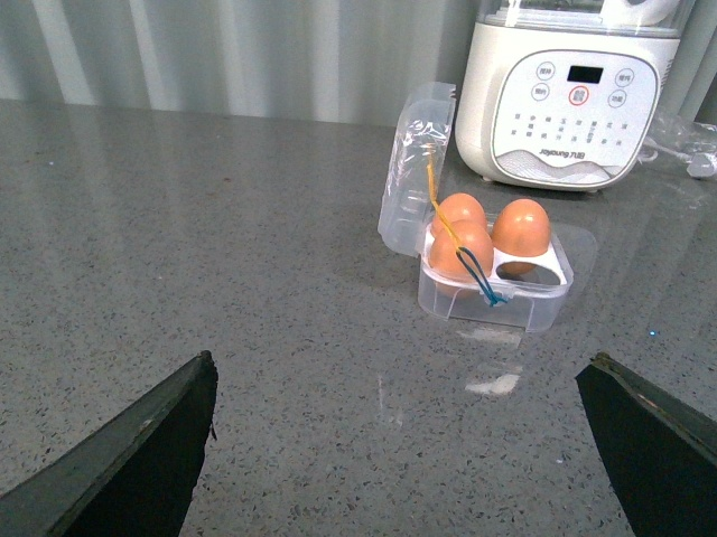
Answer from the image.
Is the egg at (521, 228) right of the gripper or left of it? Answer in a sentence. From the hand's current position, the egg at (521, 228) is to the right.
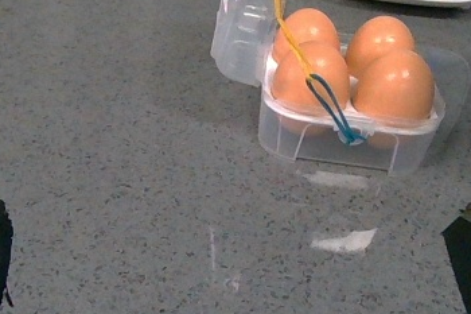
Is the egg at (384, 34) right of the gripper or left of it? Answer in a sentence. From the hand's current position, the egg at (384, 34) is to the right.
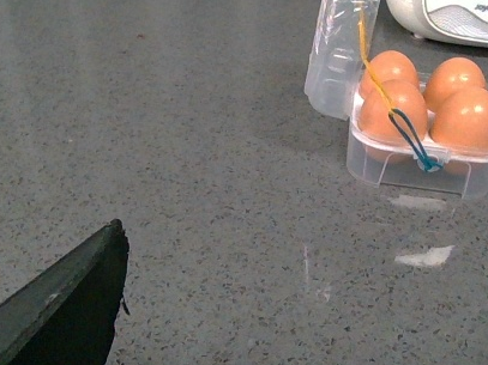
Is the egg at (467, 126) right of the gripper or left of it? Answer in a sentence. From the hand's current position, the egg at (467, 126) is to the right.
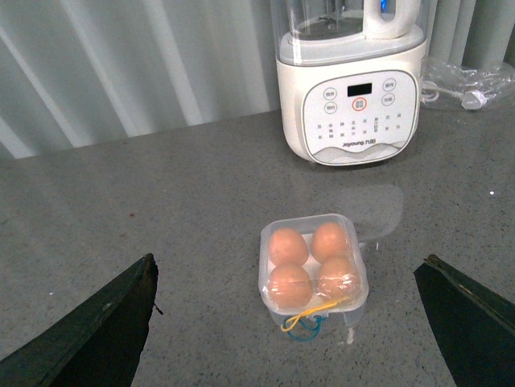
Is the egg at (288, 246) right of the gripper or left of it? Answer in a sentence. From the hand's current position, the egg at (288, 246) is to the right.
